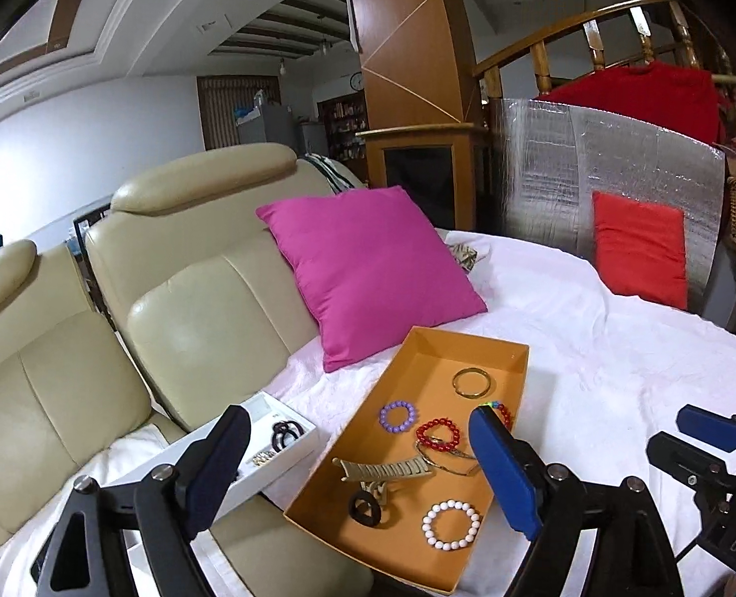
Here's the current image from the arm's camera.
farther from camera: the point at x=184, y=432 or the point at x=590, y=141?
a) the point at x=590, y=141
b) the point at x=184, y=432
a)
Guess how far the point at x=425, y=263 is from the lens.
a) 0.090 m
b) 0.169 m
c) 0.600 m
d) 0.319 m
c)
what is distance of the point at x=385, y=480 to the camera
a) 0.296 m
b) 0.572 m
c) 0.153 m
a)
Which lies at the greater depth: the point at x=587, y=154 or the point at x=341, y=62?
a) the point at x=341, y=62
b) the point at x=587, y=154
a)
